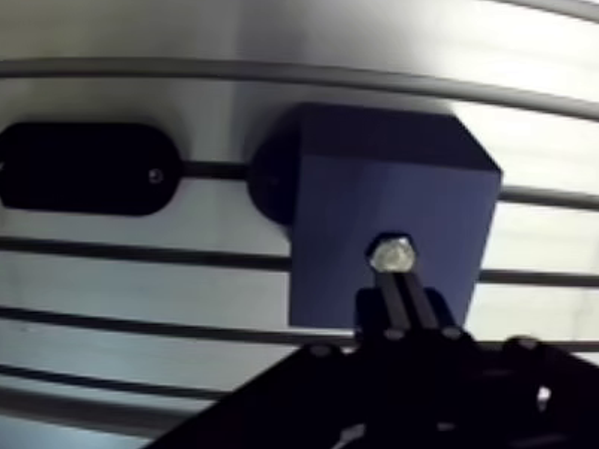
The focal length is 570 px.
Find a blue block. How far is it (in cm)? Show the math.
Location: (401, 175)
Opposite edges: (296, 214), (487, 230)
Apparent size = sqrt((487 - 296)**2 + (230 - 214)**2) = 192 px
Actual size ~ 7.3 cm
Distance = focal length * actual size / apparent size = 570 * 7.3 / 192 = 21.7 cm
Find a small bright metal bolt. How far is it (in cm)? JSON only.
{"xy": [394, 254], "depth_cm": 21.3}
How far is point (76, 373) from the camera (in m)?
0.341
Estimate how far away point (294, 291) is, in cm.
22.4
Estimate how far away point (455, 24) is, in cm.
23.9
